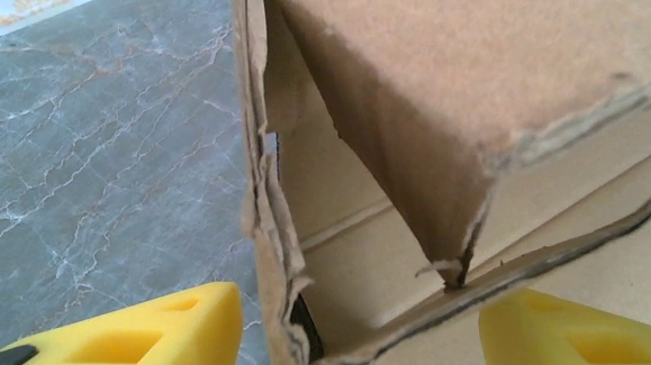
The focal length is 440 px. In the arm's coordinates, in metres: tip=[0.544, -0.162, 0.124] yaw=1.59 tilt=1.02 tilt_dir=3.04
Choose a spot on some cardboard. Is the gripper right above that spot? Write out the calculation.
Cardboard: pixel (453, 65)
Going straight down, the gripper lands at: (359, 303)
Error right in the picture ≈ 0.002 m
Error up in the picture ≈ 0.017 m
Picture right, in the arm's axes = (cos(yaw), sin(yaw)) = (cos(1.59), sin(1.59)) = (-0.019, 1.000)
Picture up, in the arm's axes = (-sin(yaw), cos(yaw)) = (-1.000, -0.019)
Move = error right × picture right + error up × picture up = 0.002 × (-0.019, 1.000) + 0.017 × (-1.000, -0.019) = (-0.017, 0.002) m
New position = tip + move = (0.544, -0.162) + (-0.017, 0.002) = (0.527, -0.160) m
Distance to move = √((-0.017)² + 0.002²) = 0.017 m
Lined up (within 0.02 m)? 0.017 < 0.02, so yes
